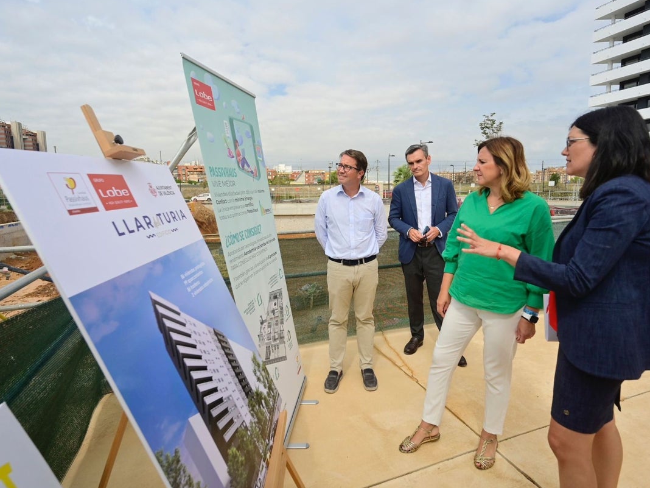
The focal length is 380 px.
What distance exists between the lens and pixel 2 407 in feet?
3.38

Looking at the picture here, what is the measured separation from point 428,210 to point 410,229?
0.95ft

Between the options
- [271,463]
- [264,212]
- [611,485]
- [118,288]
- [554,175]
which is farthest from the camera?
[554,175]

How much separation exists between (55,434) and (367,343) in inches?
89.2

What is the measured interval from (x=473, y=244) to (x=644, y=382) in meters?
2.85

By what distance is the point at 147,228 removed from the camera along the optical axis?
1359mm

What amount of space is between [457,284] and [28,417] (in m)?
2.41

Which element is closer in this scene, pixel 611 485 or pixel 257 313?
pixel 611 485

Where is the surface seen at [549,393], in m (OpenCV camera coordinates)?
(1.89, 1.25, 3.22)

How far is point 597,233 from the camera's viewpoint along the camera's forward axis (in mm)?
1424

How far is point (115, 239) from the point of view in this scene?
116 centimetres

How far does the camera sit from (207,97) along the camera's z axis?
2.14 metres

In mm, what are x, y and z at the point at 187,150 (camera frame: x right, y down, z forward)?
(-807, -551, 2242)

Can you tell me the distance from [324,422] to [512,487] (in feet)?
4.10

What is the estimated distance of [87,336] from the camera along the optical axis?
2.96ft

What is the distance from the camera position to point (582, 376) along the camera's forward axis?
155 cm

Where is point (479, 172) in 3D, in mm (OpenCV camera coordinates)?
(904, -419, 2236)

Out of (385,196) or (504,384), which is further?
(385,196)

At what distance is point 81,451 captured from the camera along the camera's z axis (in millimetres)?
2537

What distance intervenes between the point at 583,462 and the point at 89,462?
2741 mm

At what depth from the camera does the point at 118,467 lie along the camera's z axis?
7.85ft

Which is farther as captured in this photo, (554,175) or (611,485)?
(554,175)

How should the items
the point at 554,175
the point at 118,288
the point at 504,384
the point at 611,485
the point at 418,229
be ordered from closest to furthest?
the point at 118,288, the point at 611,485, the point at 504,384, the point at 418,229, the point at 554,175
